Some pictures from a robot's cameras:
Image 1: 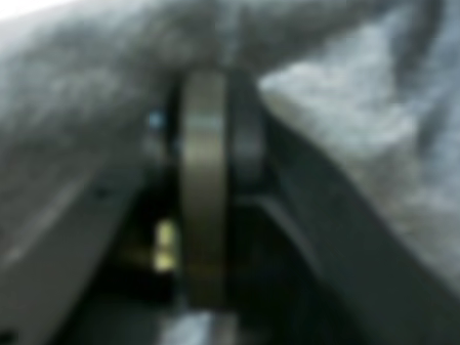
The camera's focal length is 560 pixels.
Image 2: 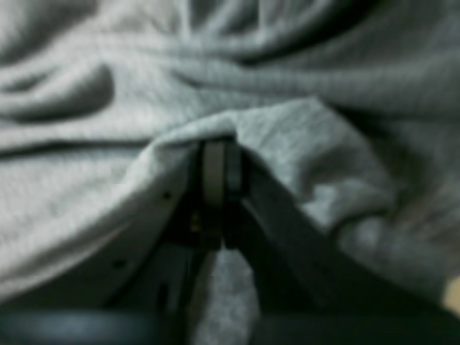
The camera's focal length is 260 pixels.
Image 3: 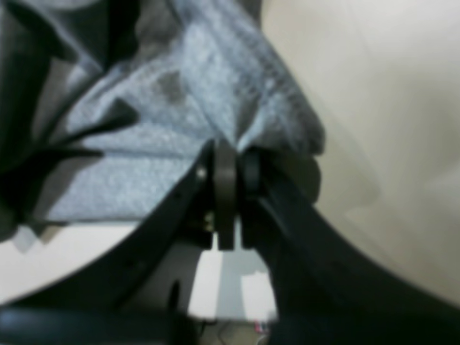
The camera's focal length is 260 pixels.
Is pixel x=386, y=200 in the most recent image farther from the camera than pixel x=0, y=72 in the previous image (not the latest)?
no

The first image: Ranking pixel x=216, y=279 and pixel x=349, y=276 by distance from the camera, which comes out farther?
pixel x=216, y=279

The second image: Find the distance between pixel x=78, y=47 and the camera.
130 millimeters

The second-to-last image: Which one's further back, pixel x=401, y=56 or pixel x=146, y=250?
pixel x=401, y=56

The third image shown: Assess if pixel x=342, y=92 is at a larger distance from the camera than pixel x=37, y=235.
no

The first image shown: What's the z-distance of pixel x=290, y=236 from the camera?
78 millimeters

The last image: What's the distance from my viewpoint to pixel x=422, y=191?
108 millimeters

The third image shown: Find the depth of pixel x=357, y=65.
112 millimeters

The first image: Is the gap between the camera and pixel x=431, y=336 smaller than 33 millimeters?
no

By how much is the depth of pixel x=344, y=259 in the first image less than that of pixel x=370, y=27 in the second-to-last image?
28 millimeters

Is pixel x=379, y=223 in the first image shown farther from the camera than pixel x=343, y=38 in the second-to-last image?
no

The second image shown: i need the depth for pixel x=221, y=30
111 millimeters

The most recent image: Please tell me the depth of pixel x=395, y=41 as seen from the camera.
106 millimeters

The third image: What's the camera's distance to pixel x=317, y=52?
118 millimeters

